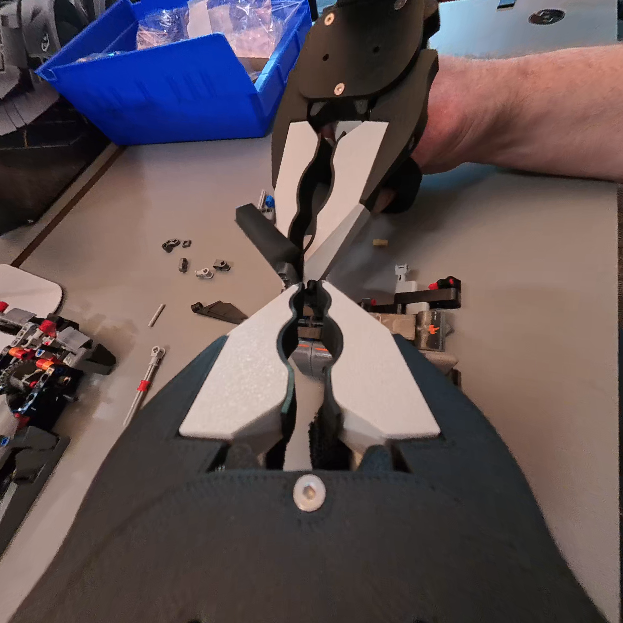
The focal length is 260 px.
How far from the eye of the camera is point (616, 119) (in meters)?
0.17

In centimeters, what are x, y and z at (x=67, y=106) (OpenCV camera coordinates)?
(-34.6, -29.0, 37.0)

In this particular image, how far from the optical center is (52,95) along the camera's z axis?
0.35 meters

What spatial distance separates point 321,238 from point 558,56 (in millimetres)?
195

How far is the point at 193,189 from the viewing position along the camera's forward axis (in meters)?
0.32

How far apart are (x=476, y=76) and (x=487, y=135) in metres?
0.04

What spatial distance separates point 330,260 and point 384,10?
12.4cm

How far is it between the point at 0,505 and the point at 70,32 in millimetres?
557

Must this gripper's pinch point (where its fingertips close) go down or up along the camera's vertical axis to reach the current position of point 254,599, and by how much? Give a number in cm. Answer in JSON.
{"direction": "down", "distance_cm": 5.7}

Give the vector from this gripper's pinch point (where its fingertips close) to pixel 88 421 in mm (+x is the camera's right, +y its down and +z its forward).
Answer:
(-182, 106, 62)

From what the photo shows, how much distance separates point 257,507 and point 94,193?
19.03 inches

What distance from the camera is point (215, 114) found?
0.32 meters

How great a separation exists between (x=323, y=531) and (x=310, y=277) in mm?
129

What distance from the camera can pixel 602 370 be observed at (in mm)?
153

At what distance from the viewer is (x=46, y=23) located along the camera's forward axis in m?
0.34

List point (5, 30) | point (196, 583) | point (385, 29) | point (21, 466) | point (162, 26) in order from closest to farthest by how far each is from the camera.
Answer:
point (196, 583)
point (385, 29)
point (21, 466)
point (5, 30)
point (162, 26)

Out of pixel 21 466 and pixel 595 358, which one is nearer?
pixel 595 358

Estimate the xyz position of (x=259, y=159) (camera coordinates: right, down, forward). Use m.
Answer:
(-0.063, -0.184, 0.317)

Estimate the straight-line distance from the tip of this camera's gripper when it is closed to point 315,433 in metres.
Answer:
0.10

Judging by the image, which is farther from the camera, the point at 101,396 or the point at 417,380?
the point at 101,396

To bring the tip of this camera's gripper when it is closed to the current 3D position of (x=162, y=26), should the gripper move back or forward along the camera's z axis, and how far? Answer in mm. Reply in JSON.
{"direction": "forward", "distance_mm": 246}

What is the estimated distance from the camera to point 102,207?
0.35m

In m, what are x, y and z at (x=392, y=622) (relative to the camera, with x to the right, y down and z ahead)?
(0.011, 0.043, 0.036)

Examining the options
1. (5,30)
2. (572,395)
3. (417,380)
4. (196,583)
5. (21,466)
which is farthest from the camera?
(5,30)

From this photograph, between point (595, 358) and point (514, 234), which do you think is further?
point (514, 234)

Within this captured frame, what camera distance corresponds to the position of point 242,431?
0.209ft

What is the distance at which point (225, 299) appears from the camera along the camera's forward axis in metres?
0.24
